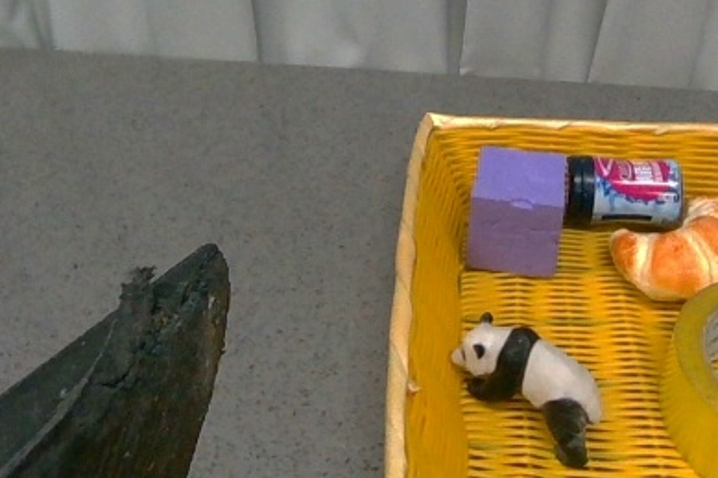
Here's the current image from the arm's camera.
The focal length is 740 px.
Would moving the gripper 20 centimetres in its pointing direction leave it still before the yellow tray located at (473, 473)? nope
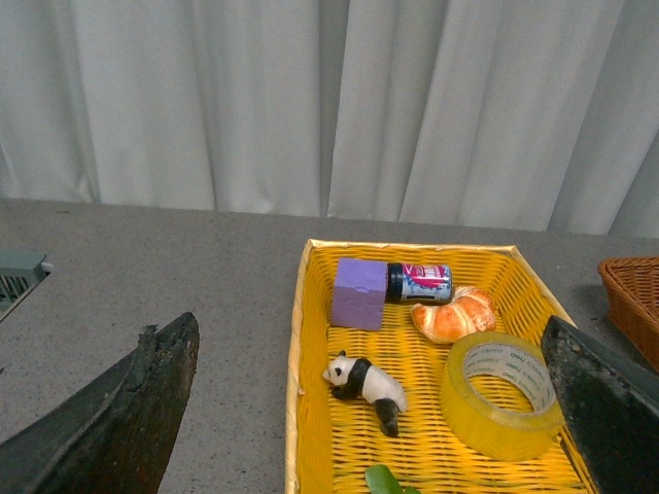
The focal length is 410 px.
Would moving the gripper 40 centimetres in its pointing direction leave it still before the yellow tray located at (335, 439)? nope
